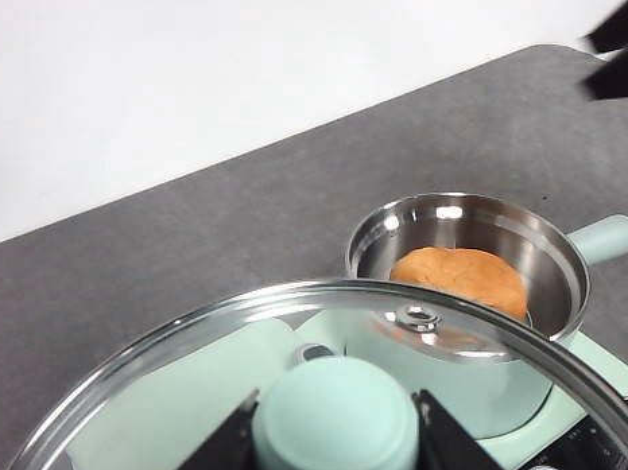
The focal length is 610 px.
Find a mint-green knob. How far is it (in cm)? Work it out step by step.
Position in the image: (336, 423)
Opposite edges: (254, 442), (417, 442)
Size in pixels = 417 − 254 = 163 px
True size ≈ 2.7 cm
Distance from the camera = focal length × true size ÷ size in pixels = 610 × 2.7 ÷ 163 = 10.1 cm
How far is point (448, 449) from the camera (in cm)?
9.4
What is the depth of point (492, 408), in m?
0.383
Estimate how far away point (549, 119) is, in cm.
83.0
